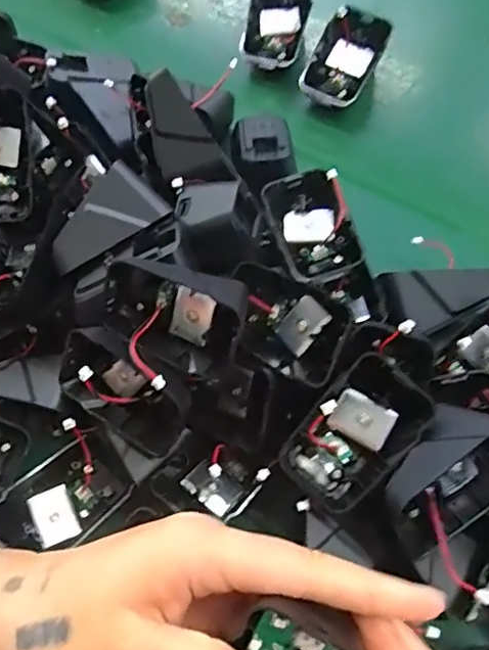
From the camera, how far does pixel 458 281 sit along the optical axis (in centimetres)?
32.1

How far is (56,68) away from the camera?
397 millimetres

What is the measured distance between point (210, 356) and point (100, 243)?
0.085m

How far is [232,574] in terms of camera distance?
0.644ft

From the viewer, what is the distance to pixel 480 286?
1.054ft

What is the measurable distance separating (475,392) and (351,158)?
0.206 metres

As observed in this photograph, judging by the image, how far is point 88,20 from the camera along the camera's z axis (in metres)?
0.482

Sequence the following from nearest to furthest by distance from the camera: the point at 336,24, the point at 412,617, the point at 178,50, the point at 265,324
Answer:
the point at 412,617 → the point at 265,324 → the point at 336,24 → the point at 178,50

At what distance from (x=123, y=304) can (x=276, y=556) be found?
148 millimetres

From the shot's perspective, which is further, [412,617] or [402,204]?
[402,204]

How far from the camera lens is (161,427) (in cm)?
29.4

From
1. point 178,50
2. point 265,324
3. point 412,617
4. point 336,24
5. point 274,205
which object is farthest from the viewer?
point 178,50

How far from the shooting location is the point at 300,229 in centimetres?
35.8

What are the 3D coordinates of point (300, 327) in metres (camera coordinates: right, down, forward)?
(0.028, 0.001, 0.296)

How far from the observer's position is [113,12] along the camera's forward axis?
481mm

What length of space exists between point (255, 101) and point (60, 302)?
222mm

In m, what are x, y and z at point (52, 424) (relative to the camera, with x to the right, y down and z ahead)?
(-0.109, 0.057, 0.341)

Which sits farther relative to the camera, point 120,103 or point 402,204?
point 402,204

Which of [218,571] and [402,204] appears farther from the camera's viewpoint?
[402,204]

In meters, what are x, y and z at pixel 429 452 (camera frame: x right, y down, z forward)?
(0.081, 0.056, 0.260)

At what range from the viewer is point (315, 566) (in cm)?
19.8

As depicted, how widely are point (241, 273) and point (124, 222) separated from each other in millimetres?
68

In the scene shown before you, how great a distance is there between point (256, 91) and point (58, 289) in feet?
0.745
